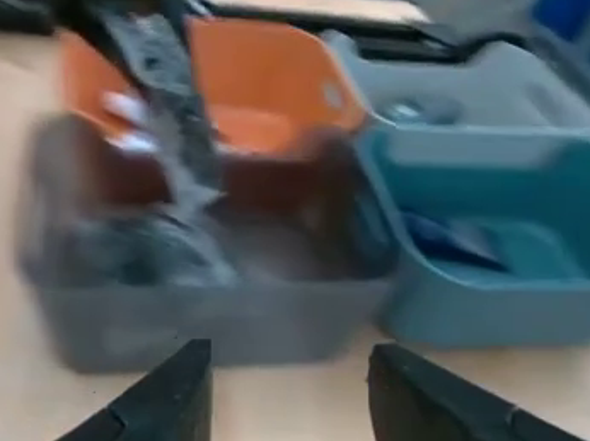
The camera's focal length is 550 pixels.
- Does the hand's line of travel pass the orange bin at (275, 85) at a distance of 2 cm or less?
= No.
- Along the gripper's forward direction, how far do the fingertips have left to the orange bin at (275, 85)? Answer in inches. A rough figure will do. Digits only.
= 16
